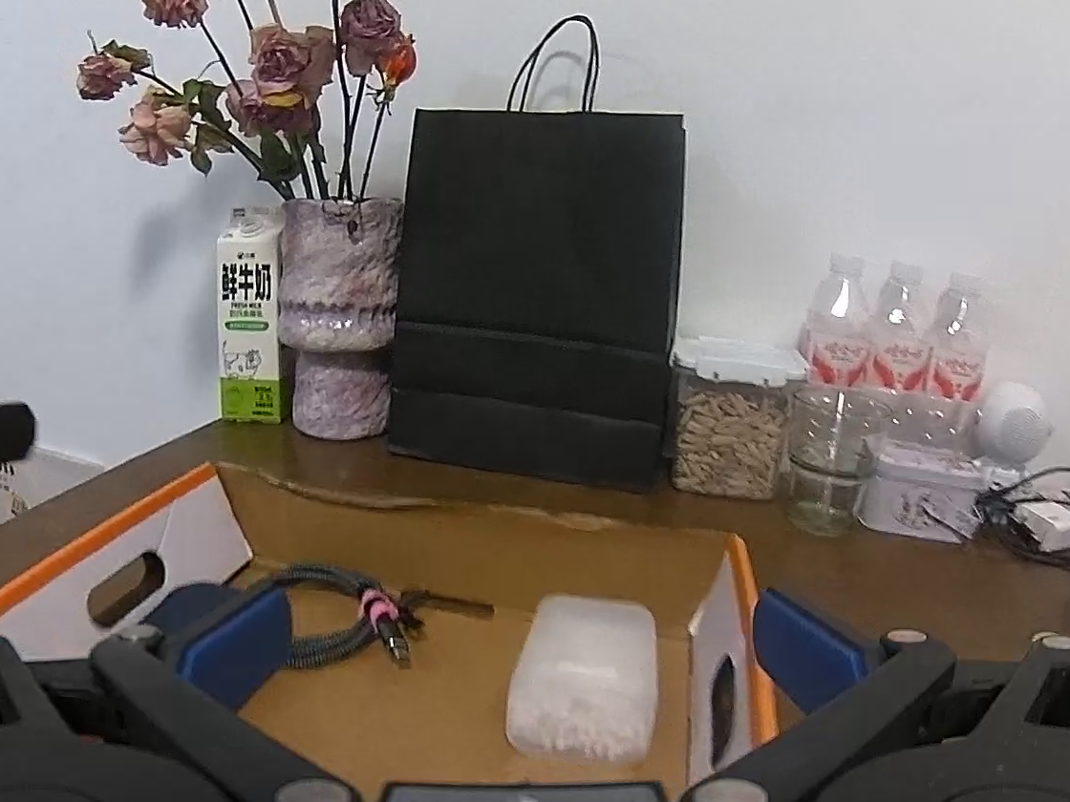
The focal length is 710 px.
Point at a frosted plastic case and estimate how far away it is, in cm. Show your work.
Location: (584, 678)
Edges: (513, 672), (656, 686)
Size in the image = √((656 - 513)² + (686 - 672)²) = 144 px
Real size ≈ 6.5 cm
Distance = focal length × real size / size in the image = 710 × 6.5 / 144 = 32.0 cm
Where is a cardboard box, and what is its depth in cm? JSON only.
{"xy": [372, 721], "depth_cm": 32.0}
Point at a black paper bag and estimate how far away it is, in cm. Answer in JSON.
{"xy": [542, 242], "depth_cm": 60.6}
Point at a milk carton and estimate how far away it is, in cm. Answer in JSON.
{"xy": [249, 242], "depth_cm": 69.7}
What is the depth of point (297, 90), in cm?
53.6
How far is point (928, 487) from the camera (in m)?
0.542
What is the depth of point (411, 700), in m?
0.337
